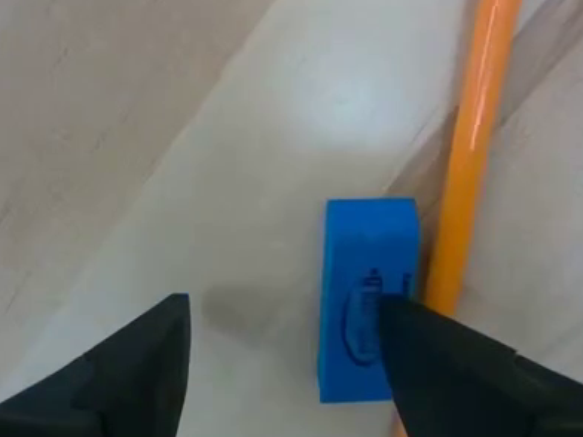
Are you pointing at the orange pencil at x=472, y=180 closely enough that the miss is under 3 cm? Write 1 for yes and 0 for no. 0
